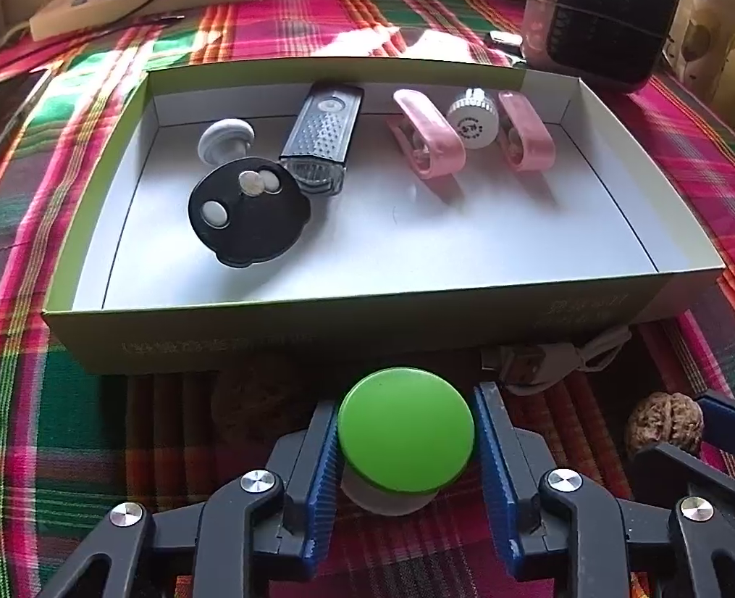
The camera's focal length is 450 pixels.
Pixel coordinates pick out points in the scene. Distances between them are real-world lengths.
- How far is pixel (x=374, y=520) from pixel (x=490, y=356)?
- ~2.5 in.
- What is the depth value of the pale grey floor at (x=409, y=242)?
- ~6.9 in.
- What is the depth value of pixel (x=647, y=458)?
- ~4.1 in.
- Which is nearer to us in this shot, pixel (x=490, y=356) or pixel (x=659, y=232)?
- Pixel (x=490, y=356).
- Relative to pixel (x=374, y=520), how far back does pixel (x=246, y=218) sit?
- ~1.5 in.
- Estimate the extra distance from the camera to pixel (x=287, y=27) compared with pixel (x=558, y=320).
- ~6.1 in.
